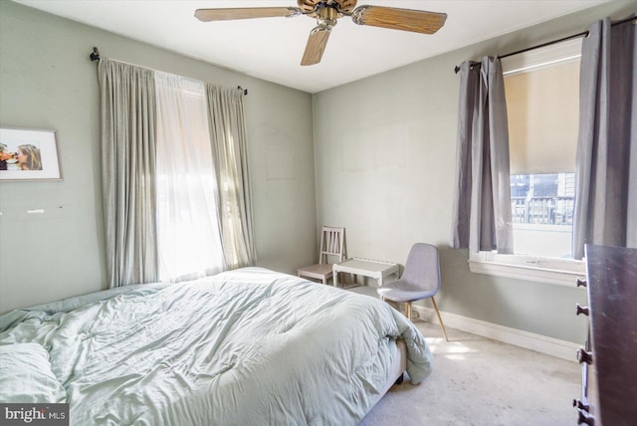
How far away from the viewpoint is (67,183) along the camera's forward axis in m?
2.08

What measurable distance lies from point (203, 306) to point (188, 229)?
0.90 meters

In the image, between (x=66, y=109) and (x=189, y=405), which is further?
(x=66, y=109)

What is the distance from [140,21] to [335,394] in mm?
2766

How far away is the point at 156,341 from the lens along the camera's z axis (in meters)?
1.57

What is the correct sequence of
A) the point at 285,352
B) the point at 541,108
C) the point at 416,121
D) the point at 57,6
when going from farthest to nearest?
the point at 416,121, the point at 541,108, the point at 57,6, the point at 285,352

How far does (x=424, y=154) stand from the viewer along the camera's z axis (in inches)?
117

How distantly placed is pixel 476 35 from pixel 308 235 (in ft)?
8.98

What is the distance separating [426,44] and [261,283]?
8.27 ft

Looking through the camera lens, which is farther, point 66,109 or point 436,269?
point 436,269

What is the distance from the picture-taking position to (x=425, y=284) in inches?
109

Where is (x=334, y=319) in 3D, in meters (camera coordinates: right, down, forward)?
(0.09, 0.60, 1.63)

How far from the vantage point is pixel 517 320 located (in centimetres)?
254

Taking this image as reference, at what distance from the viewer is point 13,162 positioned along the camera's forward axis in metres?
1.88

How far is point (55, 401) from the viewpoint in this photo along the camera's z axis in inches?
42.3

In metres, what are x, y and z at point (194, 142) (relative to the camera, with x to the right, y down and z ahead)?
(-1.16, -0.66, 2.73)

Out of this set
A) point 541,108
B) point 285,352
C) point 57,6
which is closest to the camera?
point 285,352

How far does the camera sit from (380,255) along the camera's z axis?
3404mm

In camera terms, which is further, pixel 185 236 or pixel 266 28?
pixel 185 236

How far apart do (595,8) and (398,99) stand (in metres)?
1.54

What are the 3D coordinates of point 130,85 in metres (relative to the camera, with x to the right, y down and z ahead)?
(-1.49, -1.02, 2.32)

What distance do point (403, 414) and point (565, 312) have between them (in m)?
1.59

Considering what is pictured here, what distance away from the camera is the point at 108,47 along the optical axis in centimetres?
224
